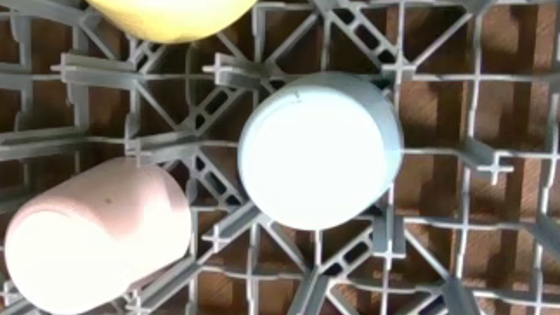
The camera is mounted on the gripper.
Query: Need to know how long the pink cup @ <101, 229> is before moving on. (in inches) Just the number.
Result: 3.7
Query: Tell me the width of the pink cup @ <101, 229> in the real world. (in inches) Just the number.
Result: 2.4
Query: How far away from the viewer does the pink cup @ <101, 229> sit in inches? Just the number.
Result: 9.9
